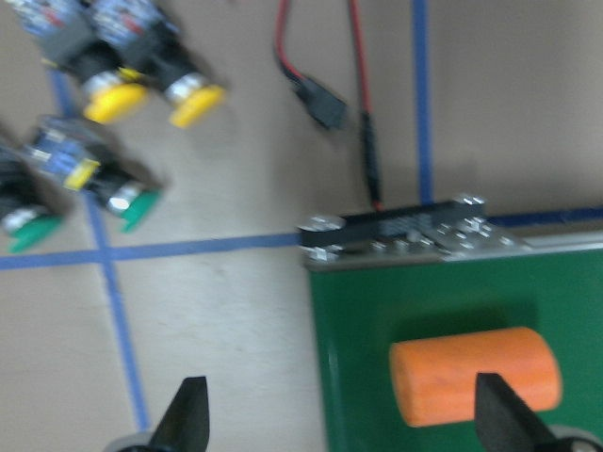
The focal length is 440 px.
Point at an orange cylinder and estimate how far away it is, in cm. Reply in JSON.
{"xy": [434, 371], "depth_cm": 24.3}
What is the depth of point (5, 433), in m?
0.353
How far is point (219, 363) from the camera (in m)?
0.345
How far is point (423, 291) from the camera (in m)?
0.261
